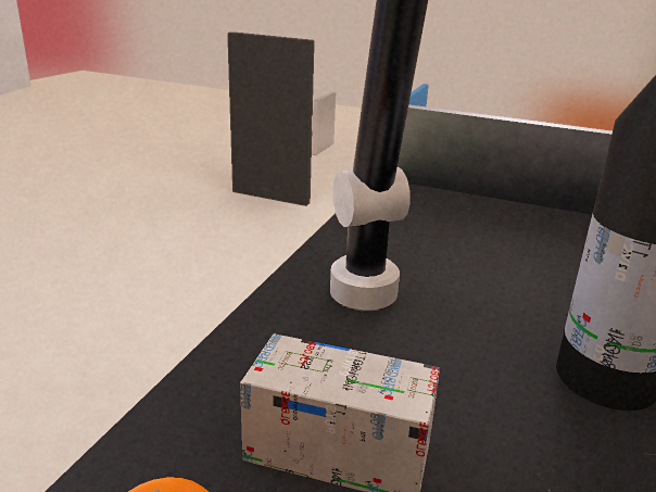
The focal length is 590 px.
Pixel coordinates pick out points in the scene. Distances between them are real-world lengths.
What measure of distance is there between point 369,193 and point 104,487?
0.33m

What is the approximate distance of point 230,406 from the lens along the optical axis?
49.1cm

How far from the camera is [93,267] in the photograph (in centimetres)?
239.3

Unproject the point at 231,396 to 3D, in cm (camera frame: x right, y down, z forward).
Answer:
(-8.0, 12.6, 50.1)

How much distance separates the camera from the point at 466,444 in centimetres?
46.0

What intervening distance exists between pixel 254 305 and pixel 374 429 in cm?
26.7

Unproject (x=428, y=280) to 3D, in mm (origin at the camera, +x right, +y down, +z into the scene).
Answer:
(117, 41, 690)

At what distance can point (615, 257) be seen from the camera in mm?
456

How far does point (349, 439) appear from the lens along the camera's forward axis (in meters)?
0.40

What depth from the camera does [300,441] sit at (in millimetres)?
415

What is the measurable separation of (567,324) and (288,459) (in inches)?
10.79

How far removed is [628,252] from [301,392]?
268 millimetres

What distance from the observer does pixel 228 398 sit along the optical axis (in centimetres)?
50.0

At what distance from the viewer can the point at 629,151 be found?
42.8 centimetres

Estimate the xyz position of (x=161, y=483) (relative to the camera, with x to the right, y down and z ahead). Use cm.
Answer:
(-9.3, 13.3, 34.0)

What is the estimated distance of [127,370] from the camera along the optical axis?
1.83 metres
